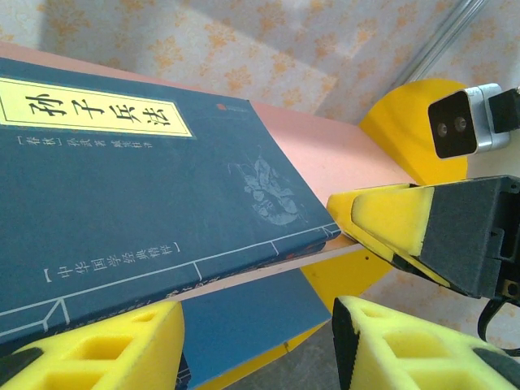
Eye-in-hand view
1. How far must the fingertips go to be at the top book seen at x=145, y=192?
84 mm
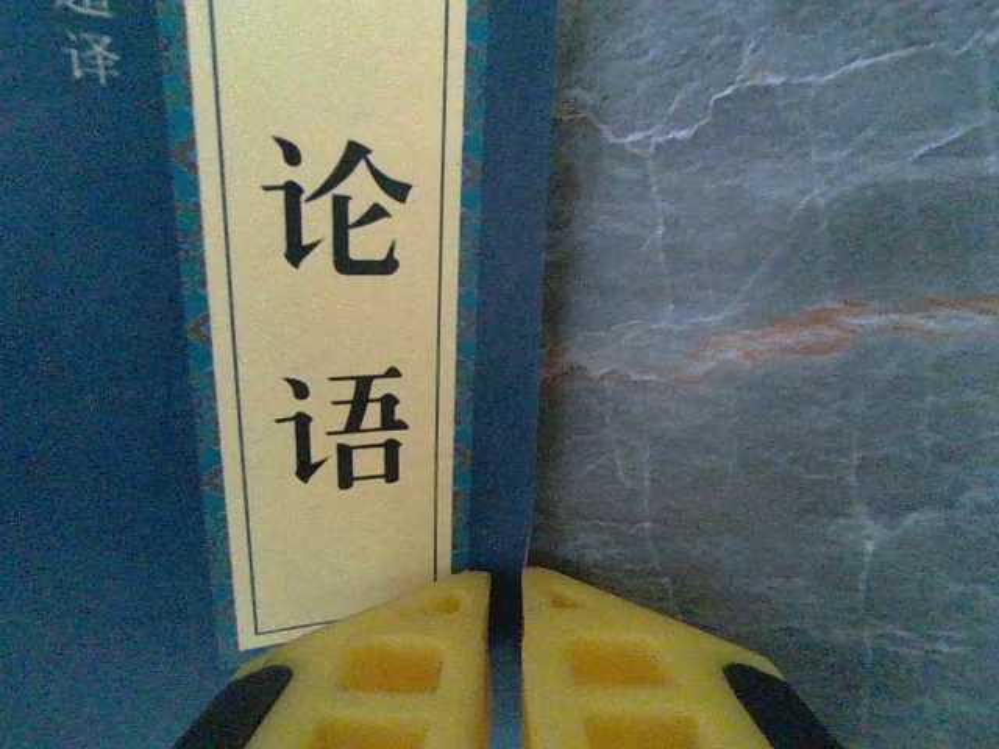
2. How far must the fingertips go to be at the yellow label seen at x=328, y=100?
73 mm
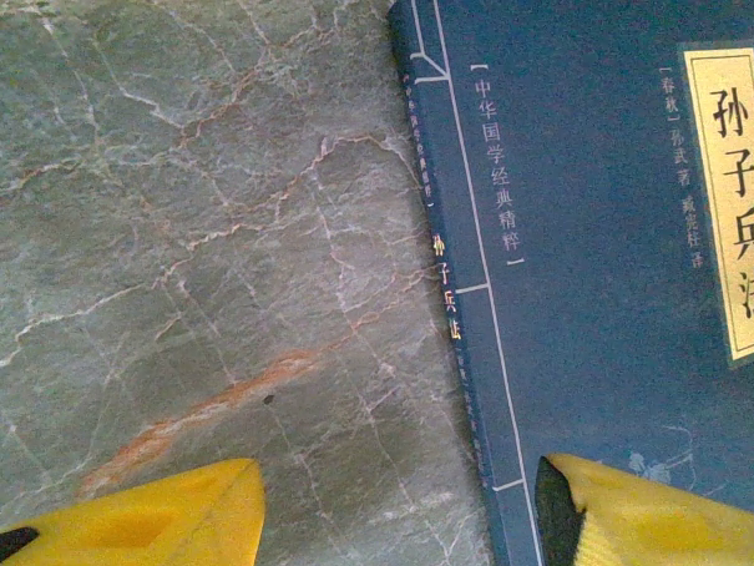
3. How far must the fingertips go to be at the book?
98 mm
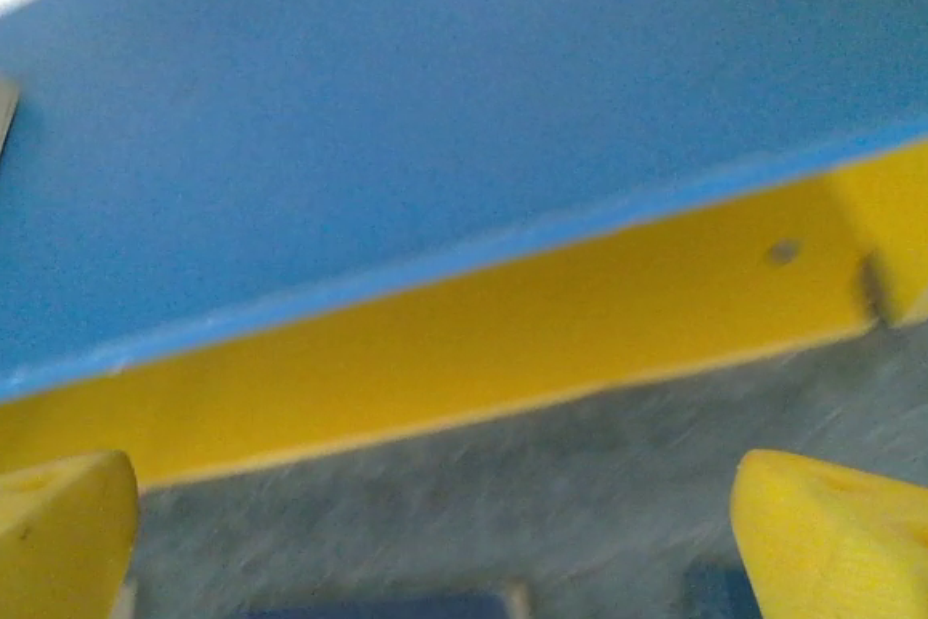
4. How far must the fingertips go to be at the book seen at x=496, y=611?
171 mm
